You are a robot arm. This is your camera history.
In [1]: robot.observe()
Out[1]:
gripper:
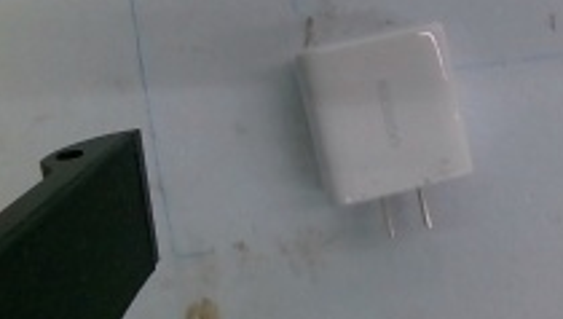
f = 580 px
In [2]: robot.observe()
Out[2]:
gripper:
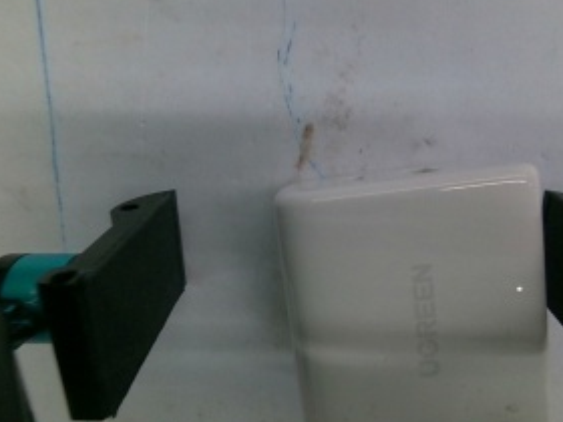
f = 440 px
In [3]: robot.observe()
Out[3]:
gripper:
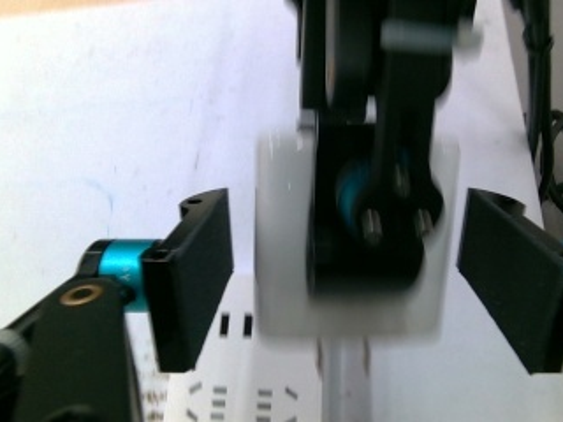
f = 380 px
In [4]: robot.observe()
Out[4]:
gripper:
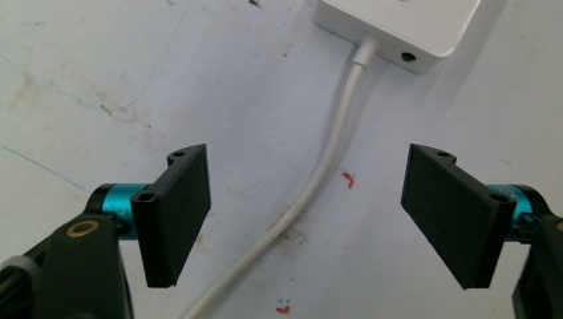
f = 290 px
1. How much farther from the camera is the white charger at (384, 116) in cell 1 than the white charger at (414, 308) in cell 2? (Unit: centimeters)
10.2cm
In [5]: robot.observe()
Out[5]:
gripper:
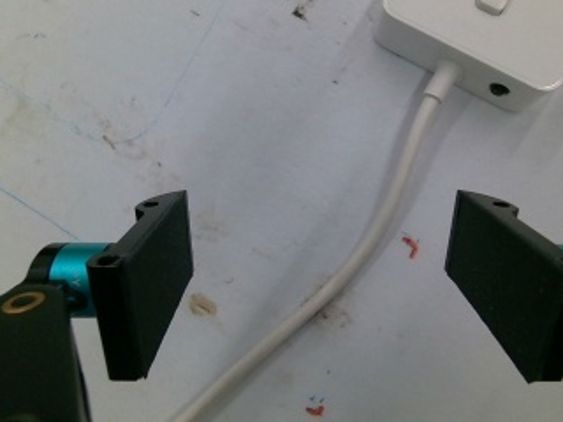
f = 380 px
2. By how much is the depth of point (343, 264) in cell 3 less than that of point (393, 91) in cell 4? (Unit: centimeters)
7.4cm
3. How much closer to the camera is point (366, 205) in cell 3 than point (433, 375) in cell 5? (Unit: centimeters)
7.9cm
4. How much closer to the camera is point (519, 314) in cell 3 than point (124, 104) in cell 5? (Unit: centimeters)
13.4cm
